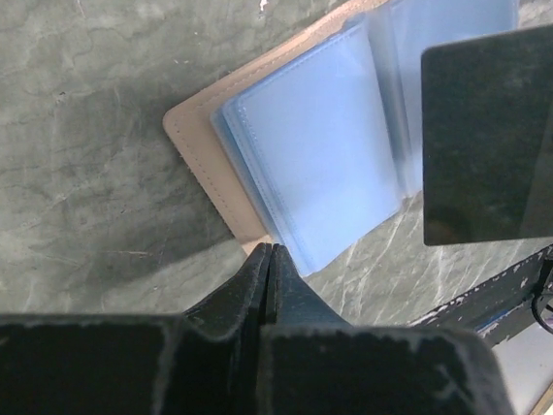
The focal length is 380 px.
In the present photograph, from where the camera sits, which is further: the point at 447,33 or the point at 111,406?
the point at 447,33

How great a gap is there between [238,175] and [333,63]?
53 mm

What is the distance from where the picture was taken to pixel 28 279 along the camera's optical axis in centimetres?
12.5

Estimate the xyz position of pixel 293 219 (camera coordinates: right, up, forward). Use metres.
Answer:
(0.007, -0.005, 0.160)

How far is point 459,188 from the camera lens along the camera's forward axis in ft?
0.426

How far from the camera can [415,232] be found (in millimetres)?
230

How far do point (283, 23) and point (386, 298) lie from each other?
18.3 centimetres

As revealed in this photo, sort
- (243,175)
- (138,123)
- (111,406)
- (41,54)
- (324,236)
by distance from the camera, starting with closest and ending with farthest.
(111,406)
(41,54)
(138,123)
(243,175)
(324,236)

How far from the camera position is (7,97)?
0.101 meters

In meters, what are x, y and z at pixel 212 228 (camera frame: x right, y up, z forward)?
(-0.025, -0.008, 0.153)

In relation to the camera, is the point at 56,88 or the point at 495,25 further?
the point at 495,25

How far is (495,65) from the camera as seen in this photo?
98 millimetres

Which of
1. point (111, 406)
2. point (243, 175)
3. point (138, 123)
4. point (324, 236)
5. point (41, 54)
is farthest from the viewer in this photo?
point (324, 236)

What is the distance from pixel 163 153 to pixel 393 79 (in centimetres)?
9.5

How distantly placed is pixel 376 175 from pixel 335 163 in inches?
1.02

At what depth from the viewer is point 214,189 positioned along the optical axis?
14.3 cm

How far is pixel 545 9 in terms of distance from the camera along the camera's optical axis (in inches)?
7.91

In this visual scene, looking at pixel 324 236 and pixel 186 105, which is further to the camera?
pixel 324 236

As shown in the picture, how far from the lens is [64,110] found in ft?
0.358

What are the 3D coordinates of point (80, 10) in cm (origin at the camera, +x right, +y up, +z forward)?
(-5.2, 5.2, 10.1)

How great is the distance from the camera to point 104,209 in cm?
12.7

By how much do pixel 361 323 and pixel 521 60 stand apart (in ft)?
0.613

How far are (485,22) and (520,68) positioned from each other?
6.6 centimetres
